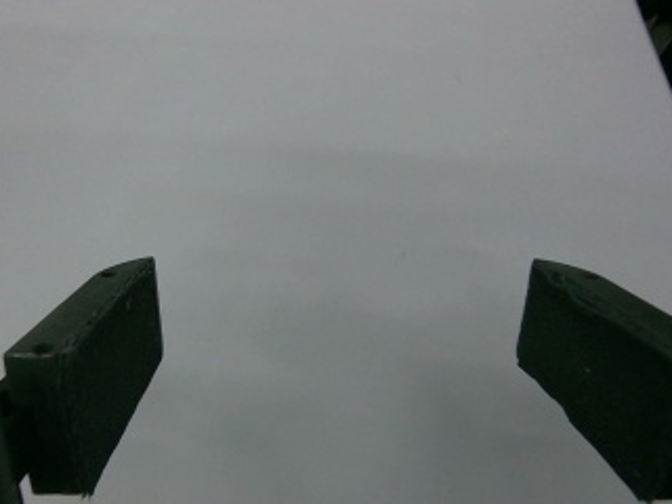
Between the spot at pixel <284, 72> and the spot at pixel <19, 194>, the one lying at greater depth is the spot at pixel <284, 72>.
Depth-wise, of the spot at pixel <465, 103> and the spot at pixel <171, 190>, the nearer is the spot at pixel <171, 190>.
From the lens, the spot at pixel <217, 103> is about 18.2 cm away.
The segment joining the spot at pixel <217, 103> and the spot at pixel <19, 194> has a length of 8.1 cm.
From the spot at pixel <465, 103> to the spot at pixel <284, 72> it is 7.6 cm.
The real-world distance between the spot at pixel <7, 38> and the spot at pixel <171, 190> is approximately 13.3 cm.
